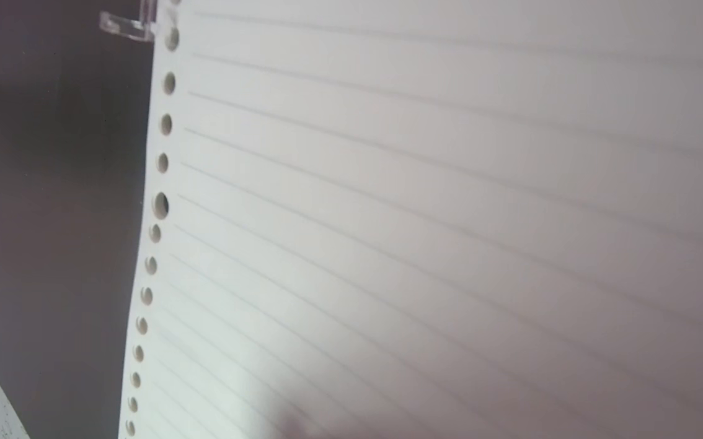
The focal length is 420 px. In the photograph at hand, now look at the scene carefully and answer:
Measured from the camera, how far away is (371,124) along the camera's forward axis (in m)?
0.074

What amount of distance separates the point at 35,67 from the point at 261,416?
0.136m

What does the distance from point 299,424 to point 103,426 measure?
0.102m

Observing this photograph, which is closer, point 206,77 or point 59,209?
point 206,77

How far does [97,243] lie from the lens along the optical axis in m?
0.128

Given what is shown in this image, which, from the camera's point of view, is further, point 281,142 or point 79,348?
point 79,348

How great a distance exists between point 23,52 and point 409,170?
5.95 inches

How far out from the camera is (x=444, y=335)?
7.4 centimetres

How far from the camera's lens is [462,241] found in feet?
0.232

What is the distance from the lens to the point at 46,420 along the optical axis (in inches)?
6.76

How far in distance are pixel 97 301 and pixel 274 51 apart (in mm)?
108

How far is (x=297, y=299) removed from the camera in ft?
0.301

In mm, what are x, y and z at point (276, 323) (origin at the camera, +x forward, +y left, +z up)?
(95, 18, -23)

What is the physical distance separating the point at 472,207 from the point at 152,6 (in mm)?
82

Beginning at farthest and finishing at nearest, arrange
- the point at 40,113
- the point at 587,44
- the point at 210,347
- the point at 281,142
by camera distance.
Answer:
the point at 40,113, the point at 210,347, the point at 281,142, the point at 587,44

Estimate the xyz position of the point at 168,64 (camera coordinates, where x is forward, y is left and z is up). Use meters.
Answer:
(0.098, 0.044, 0.035)

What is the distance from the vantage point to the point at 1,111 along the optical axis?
153 millimetres

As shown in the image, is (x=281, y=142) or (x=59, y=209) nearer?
(x=281, y=142)

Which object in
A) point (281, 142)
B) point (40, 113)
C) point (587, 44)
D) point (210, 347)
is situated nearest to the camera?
point (587, 44)

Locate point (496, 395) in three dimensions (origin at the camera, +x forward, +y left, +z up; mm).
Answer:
(72, -22, -27)

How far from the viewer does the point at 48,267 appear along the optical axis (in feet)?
0.492

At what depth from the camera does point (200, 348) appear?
0.109 meters

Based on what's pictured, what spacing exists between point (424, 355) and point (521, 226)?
0.026 meters
